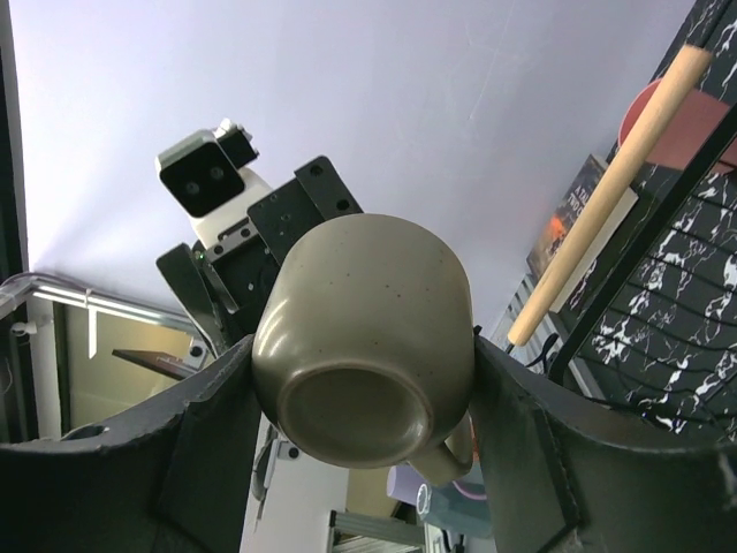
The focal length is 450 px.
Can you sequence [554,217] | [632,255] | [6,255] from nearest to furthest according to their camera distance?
[632,255]
[554,217]
[6,255]

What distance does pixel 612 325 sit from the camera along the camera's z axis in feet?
1.889

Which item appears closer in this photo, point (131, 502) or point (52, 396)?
point (131, 502)

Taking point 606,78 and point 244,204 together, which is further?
point 606,78

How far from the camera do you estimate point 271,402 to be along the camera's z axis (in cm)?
11.6

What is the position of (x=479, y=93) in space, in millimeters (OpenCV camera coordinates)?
(164, -288, 689)

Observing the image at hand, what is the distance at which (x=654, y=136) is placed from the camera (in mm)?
296

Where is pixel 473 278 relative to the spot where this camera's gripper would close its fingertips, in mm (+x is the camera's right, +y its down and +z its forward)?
(194, -26, 714)

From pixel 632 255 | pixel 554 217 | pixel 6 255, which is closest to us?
pixel 632 255

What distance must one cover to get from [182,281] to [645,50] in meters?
0.715

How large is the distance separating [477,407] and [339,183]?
171 mm

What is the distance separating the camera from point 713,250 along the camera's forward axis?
454 millimetres

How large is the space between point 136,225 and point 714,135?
863mm

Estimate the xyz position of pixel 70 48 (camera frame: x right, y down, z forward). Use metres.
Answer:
(-0.465, -0.357, 0.686)

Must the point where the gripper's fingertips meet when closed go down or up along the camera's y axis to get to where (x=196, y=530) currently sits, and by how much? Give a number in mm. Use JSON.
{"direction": "down", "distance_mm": 26}

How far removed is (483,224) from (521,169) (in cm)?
11.2

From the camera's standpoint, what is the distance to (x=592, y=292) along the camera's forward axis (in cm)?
63.8

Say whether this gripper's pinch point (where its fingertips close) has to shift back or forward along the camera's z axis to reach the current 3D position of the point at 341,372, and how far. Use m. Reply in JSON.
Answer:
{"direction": "back", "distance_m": 0.037}

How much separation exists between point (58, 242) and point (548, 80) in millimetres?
927

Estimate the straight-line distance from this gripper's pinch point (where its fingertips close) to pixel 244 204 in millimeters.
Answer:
181

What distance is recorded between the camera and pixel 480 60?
664mm

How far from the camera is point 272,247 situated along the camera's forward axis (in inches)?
10.80

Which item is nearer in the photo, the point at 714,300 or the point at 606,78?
the point at 714,300

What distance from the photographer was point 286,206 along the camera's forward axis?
278 mm

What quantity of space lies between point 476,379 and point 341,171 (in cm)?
67.9

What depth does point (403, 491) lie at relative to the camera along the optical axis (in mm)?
791

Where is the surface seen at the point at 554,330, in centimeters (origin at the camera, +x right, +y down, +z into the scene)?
(28.0, 7.5, 69.3)
